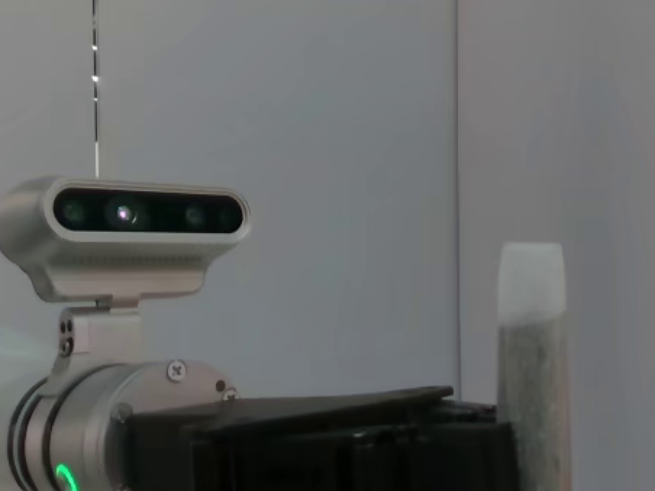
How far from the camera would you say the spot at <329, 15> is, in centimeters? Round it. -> 89cm
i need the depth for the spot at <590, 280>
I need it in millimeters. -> 720mm
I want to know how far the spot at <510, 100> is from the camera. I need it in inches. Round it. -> 33in
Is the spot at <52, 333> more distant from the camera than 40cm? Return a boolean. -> True
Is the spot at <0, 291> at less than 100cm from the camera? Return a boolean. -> True
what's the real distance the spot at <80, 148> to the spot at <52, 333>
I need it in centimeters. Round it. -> 17cm
